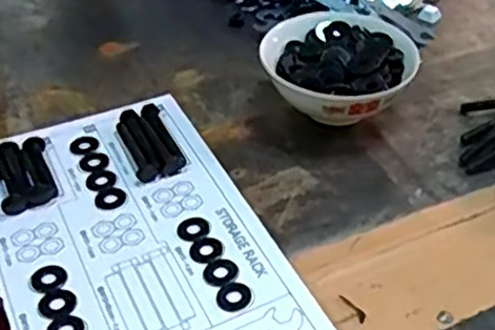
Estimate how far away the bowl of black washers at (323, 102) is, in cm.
64.4
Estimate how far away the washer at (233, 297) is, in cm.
48.2
